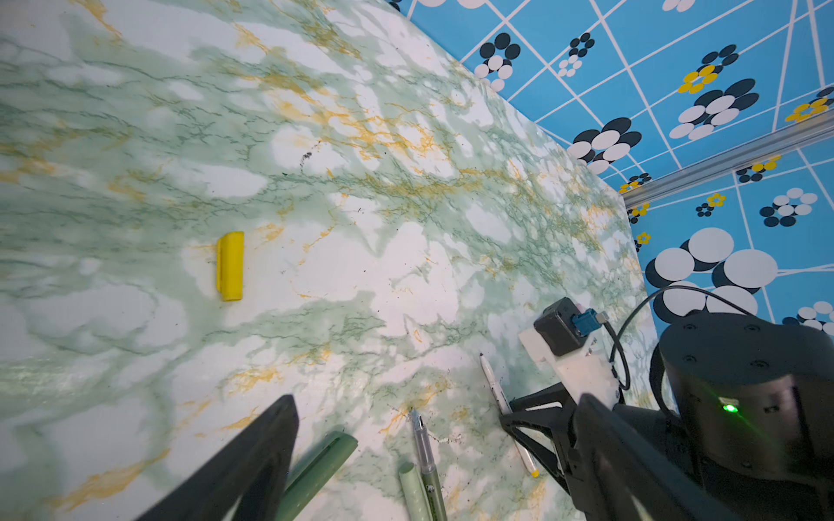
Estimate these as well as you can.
Suppose the yellow cap located at (230, 266) gets packed so it sits right over the pale green cap located at (412, 494). In the photo, does the yellow cap located at (230, 266) move right or left? Answer in JSON. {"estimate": "right"}
If the yellow cap located at (230, 266) shifted slightly left in the frame, would the horizontal distance between the yellow cap located at (230, 266) and the pale green cap located at (412, 494) shrink? Answer in JSON. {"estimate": "no"}
